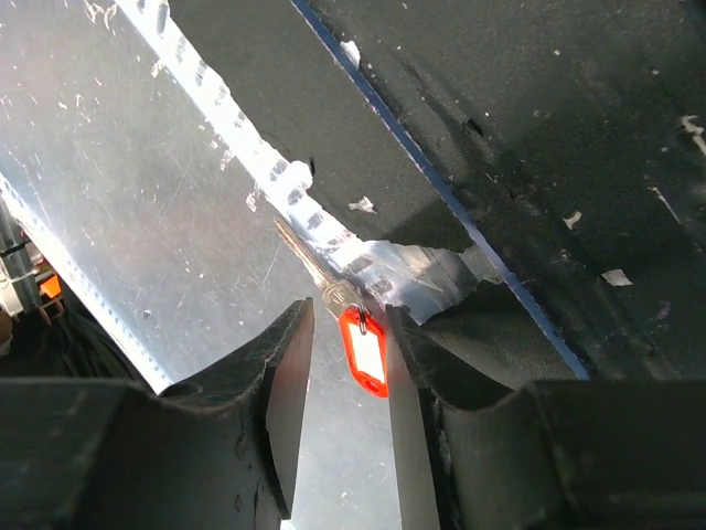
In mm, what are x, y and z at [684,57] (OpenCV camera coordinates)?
(56, -35, 72)

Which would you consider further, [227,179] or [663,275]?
[227,179]

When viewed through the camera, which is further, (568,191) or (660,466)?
(568,191)

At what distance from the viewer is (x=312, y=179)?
144mm

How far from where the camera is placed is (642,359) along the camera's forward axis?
105 millimetres

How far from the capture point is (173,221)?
230 millimetres

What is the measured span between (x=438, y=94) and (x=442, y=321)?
0.231 ft

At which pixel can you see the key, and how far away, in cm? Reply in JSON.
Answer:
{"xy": [364, 351], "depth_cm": 17.2}

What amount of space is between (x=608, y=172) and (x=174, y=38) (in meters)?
0.144

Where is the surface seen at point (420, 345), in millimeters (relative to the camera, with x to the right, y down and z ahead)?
(16, 19, 104)

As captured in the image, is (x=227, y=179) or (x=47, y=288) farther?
(x=47, y=288)

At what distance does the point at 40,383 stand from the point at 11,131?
0.391m

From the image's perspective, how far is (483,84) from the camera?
9.5cm

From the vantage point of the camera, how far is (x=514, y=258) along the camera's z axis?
0.112m

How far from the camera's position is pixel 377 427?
0.685ft

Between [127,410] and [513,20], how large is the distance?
9.3 cm

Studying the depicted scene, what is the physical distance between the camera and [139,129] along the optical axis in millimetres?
200

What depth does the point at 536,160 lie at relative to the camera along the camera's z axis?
3.79 inches

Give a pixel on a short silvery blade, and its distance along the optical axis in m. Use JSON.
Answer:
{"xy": [314, 276], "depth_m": 0.173}
